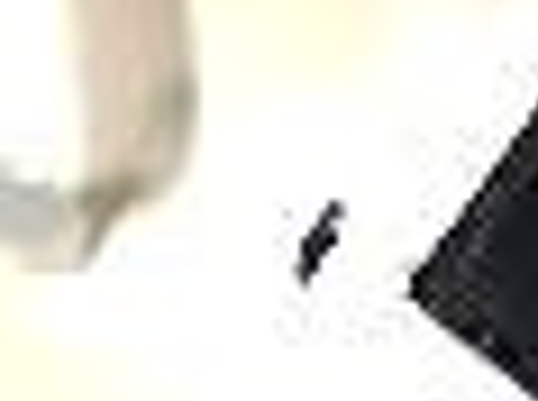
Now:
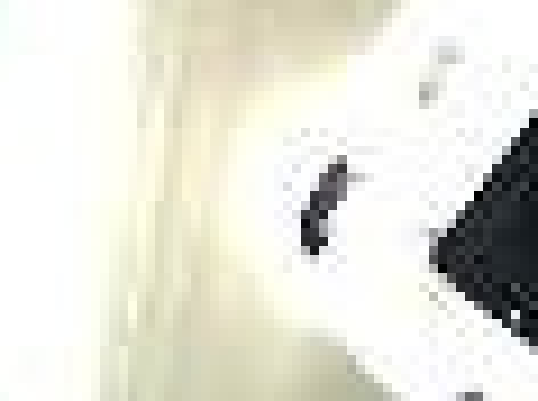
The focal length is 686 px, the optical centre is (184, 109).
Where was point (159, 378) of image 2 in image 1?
[100, 82]
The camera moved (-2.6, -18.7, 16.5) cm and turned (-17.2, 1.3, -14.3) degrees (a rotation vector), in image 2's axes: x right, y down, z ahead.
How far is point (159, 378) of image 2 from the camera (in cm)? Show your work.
In image 1: (100, 82)
Lens distortion: too large to triangulate
Depth by eye ≈ 15.6 cm
